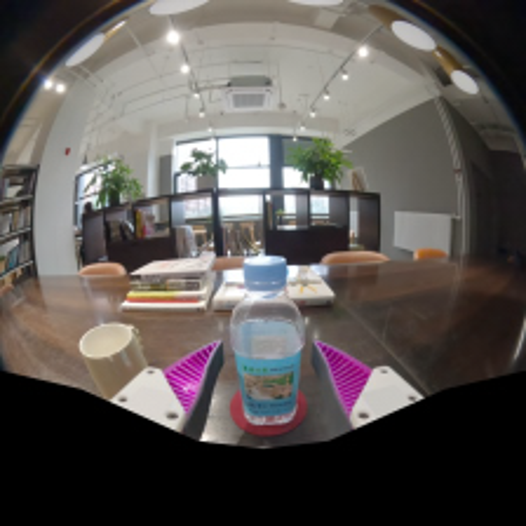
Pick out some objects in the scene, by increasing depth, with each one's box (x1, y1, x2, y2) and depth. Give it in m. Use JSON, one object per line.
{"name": "clear plastic water bottle", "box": [230, 256, 305, 425], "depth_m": 0.139}
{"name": "red round coaster", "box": [230, 390, 308, 437], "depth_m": 0.192}
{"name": "beige mug", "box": [80, 324, 148, 399], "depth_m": 0.197}
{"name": "book", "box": [122, 272, 216, 312], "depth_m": 0.451}
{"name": "book", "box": [211, 277, 336, 310], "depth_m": 0.483}
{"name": "book", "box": [129, 275, 207, 291], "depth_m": 0.497}
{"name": "book", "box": [132, 251, 216, 282], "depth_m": 0.544}
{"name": "orange chair", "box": [77, 263, 127, 277], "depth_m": 0.841}
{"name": "orange chair", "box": [214, 256, 244, 270], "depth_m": 0.906}
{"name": "orange chair", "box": [322, 251, 390, 265], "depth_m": 0.916}
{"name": "orange chair", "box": [413, 249, 449, 261], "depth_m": 0.996}
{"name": "green potted plant", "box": [85, 157, 143, 207], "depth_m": 1.459}
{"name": "green potted plant", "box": [286, 139, 352, 190], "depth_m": 1.670}
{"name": "green potted plant", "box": [181, 148, 228, 190], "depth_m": 1.673}
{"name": "ceiling air conditioner", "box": [223, 75, 272, 113], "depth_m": 2.571}

